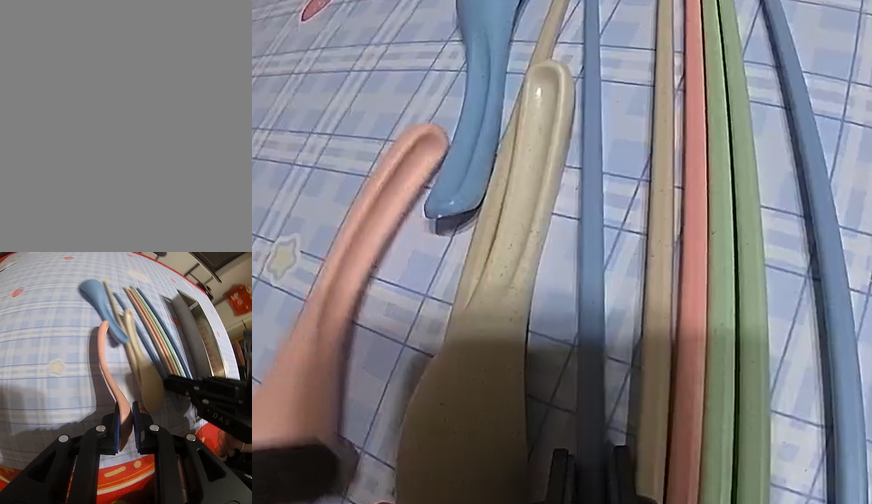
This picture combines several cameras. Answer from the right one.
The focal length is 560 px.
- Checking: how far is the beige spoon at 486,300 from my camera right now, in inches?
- about 5.8 in
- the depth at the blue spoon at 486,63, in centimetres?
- about 19.2 cm
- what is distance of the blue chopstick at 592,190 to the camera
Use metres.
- about 0.159 m
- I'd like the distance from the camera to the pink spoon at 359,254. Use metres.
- about 0.172 m
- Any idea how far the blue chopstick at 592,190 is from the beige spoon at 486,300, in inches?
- about 1.7 in
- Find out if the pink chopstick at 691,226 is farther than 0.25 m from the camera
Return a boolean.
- false
